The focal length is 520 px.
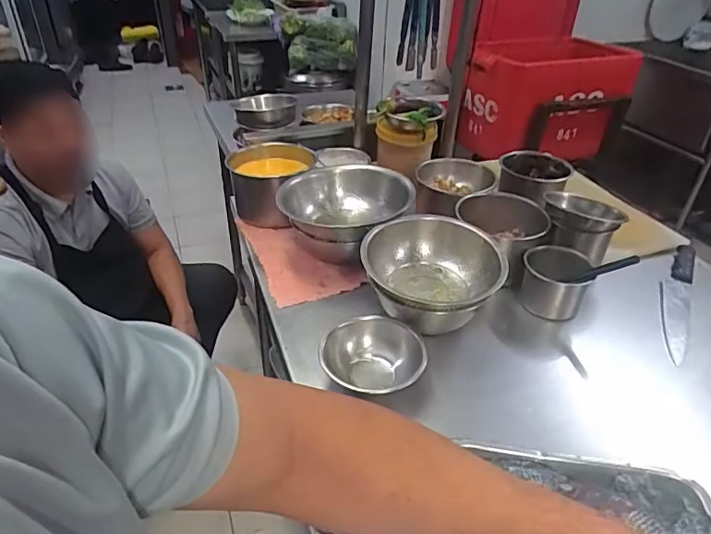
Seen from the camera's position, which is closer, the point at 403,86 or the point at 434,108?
the point at 434,108

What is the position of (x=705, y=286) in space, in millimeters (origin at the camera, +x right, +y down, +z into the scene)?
(647, 37, 955)

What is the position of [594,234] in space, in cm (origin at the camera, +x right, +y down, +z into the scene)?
(43.0, -5.9, 93.3)

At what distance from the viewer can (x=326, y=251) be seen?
0.937 metres

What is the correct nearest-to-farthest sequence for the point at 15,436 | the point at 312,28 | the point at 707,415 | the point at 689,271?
the point at 15,436
the point at 707,415
the point at 689,271
the point at 312,28

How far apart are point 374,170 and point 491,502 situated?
2.491 ft

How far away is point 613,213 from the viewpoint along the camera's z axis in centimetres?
94.5

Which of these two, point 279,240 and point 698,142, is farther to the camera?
point 698,142

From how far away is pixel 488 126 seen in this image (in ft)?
7.704

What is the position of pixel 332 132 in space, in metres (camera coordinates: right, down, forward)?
(-0.053, -0.318, 1.223)

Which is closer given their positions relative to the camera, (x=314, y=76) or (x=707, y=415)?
(x=707, y=415)

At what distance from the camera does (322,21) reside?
2255mm

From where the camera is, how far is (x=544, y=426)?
0.710 meters

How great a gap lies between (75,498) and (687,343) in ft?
2.970

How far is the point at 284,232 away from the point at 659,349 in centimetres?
70.0

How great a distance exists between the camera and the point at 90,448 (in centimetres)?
21.8

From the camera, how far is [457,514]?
36.0cm

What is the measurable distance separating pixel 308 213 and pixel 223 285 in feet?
2.241

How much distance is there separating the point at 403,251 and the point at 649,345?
0.428 metres

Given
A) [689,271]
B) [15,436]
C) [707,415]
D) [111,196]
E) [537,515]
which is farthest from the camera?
[111,196]

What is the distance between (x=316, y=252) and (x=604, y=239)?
52.7 cm

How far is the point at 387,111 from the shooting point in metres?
1.120

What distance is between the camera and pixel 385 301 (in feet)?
2.637
